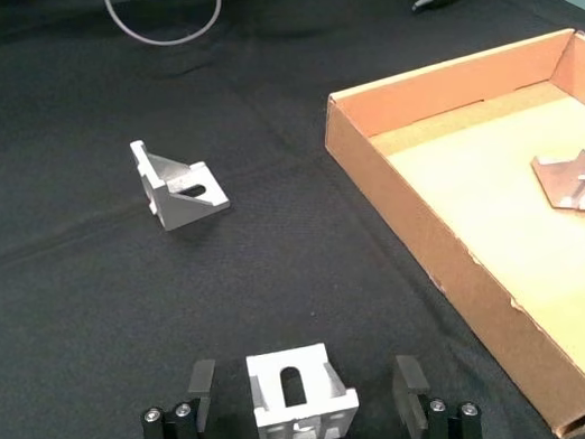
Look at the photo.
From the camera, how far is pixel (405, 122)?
Approx. 30.7 centimeters.
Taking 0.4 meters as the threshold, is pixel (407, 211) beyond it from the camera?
No.
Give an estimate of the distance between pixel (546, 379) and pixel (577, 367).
Approx. 1.8 centimeters.
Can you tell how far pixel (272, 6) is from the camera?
Approx. 42.4 centimeters.
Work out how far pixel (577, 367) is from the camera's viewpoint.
Approx. 16.0 centimeters.
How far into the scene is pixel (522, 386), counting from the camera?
Approx. 19.0 centimeters.
